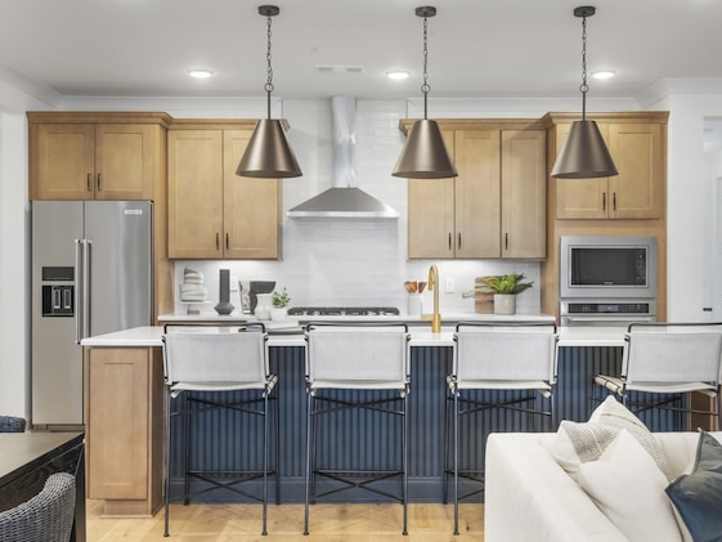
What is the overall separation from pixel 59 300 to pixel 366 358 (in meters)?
3.16

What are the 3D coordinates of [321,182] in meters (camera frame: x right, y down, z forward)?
(-0.33, -0.74, 6.00)

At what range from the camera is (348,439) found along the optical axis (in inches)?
146

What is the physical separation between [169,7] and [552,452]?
10.1 ft

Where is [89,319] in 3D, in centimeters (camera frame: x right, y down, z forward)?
(-200, 36, 535)

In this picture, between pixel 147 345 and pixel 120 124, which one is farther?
pixel 120 124

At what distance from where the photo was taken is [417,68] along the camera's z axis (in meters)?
5.03

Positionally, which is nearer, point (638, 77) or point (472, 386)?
point (472, 386)

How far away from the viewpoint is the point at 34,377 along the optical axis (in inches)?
214

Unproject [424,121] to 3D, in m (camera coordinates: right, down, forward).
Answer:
(0.32, -0.76, 3.65)

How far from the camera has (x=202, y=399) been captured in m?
3.68

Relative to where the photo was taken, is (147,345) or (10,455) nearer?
(10,455)

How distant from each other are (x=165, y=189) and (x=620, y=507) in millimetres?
4757

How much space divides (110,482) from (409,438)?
4.90ft

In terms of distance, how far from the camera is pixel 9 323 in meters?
5.51

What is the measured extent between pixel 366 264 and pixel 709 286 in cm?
407

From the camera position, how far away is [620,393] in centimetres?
329

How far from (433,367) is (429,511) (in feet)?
2.37

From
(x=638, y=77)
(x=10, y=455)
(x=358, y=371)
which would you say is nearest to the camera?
(x=10, y=455)

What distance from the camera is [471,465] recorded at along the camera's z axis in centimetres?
369

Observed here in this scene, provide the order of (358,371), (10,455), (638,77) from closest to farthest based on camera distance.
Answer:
(10,455) → (358,371) → (638,77)

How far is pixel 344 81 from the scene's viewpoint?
535cm

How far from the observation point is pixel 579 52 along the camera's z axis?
4610 millimetres
